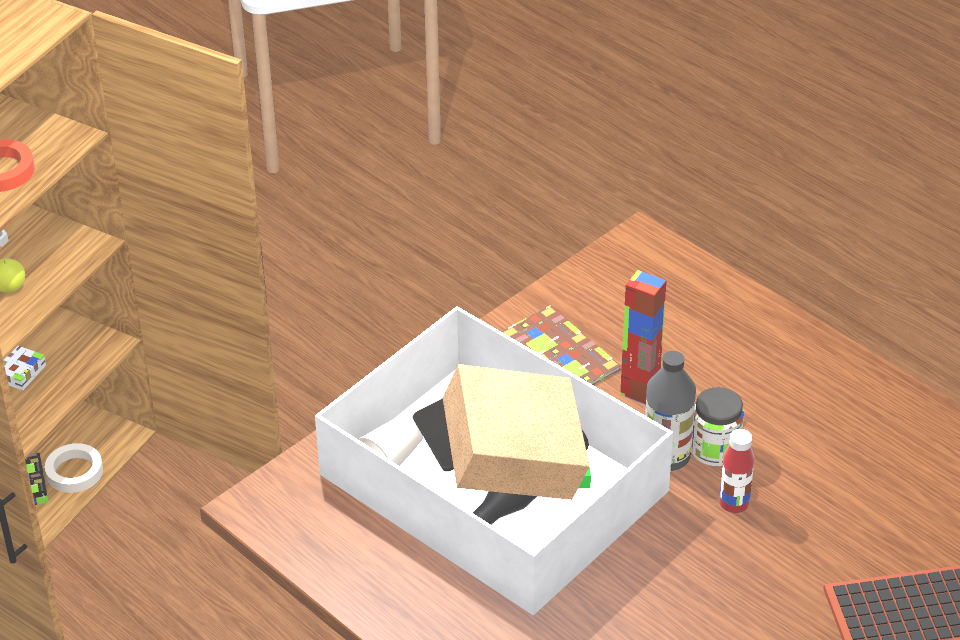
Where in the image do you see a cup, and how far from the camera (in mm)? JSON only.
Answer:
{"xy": [395, 439], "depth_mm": 3064}

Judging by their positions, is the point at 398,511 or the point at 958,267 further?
the point at 958,267

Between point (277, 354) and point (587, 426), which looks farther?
point (277, 354)

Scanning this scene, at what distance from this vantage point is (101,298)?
4.11m

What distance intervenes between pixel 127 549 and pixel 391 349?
0.73 metres

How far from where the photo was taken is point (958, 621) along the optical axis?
9.421 feet

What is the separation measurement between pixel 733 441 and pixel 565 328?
0.44 metres

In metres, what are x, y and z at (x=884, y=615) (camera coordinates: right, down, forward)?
(0.539, 0.394, 2.880)

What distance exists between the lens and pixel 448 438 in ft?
9.95

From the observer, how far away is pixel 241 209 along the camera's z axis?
3.74 metres

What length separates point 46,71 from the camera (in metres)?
3.77

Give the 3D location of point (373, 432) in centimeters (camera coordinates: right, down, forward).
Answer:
(-15.1, 16.0, 307.1)

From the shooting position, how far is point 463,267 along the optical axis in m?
4.66

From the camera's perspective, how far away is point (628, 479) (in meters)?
2.95

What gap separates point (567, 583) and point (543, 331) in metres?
0.50

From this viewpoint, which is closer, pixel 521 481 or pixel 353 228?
pixel 521 481

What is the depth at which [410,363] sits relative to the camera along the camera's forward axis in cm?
314.8

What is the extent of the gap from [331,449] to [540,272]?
1665 mm

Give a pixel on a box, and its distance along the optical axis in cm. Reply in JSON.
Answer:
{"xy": [515, 432], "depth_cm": 292.6}
